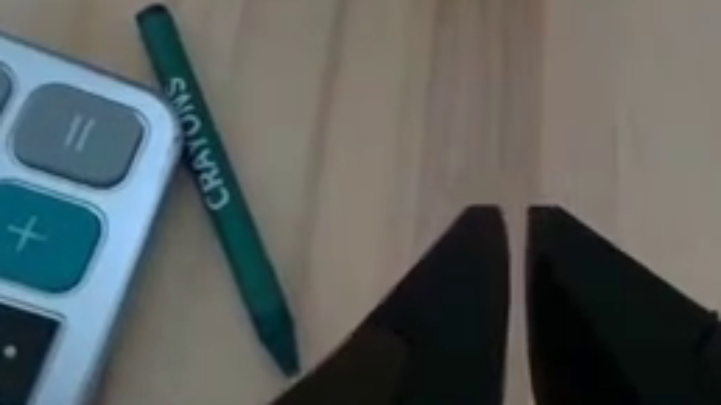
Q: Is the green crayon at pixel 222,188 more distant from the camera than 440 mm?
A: no
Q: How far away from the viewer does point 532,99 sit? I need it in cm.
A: 21.3
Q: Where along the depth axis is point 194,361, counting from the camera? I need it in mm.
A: 189
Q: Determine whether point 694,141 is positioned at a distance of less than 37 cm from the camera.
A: yes
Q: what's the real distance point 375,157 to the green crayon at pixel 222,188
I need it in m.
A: 0.035
